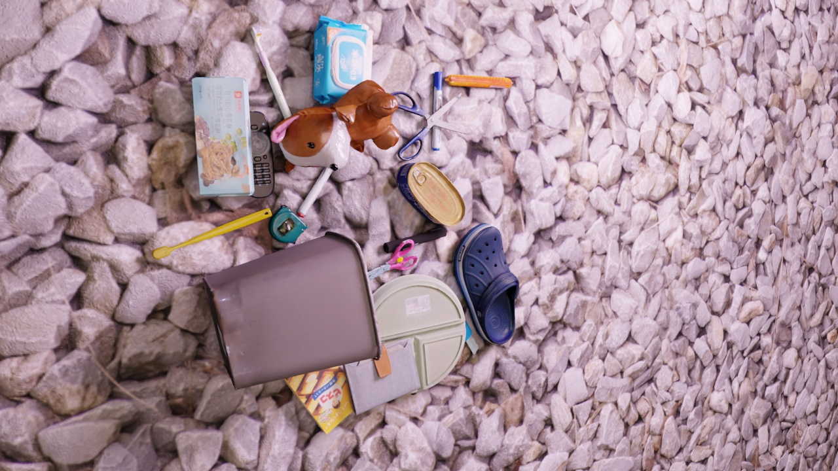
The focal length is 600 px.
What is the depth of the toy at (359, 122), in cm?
94.4
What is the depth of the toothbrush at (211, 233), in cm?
93.2
